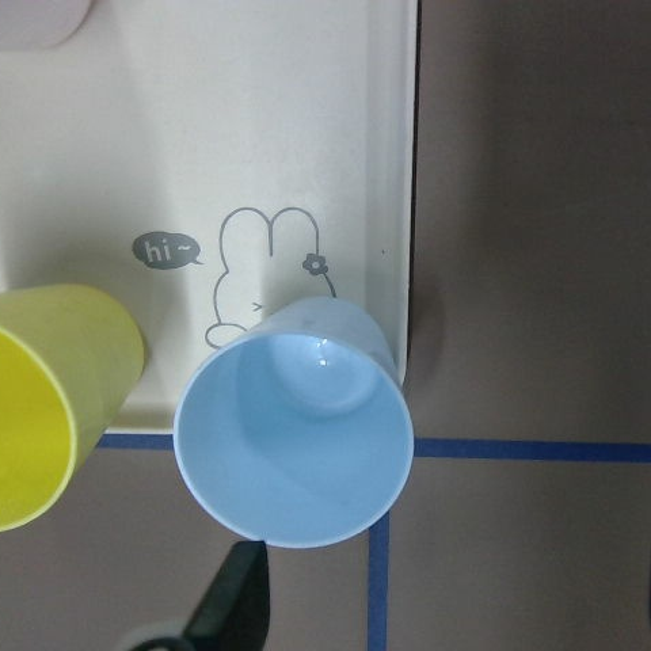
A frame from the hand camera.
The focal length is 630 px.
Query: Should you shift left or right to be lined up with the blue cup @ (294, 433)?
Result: Left.
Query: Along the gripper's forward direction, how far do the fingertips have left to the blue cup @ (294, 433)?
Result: 10.2 cm.
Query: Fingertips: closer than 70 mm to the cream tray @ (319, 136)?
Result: No.
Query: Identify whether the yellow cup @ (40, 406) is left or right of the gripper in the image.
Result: Left.
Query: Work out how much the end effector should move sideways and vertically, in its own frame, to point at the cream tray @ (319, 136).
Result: 5.3 cm to the left, then 12.3 cm up.
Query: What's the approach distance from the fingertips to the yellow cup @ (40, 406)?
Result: 9.5 cm.
